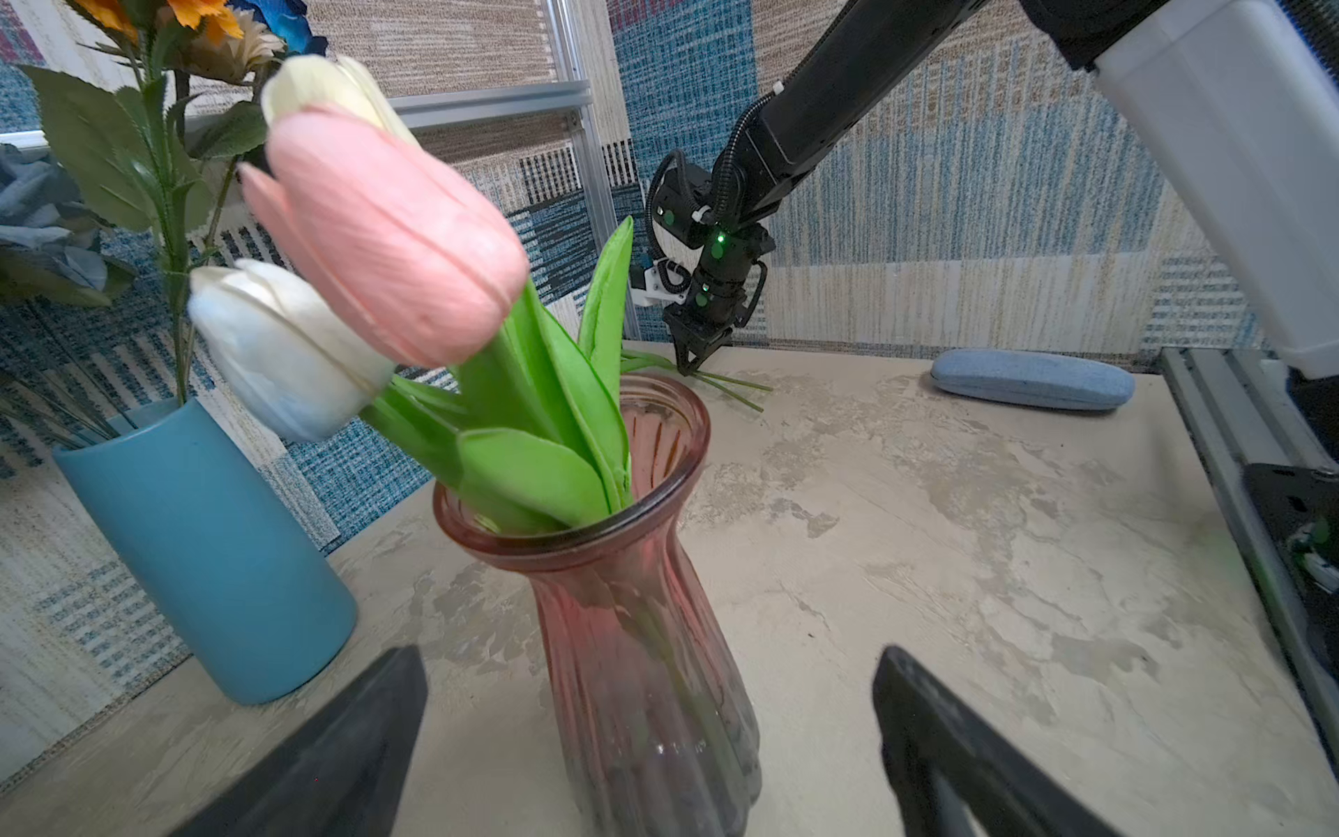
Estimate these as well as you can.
- the pink tulip at x=411, y=254 width (real): 1.2 in.
- the blue case at x=1034, y=379 width (real): 2.1 in.
- further back: the white tulip at x=304, y=373 or the pink tulip at x=411, y=254: The white tulip.
- the blue vase span: 8.3 in.
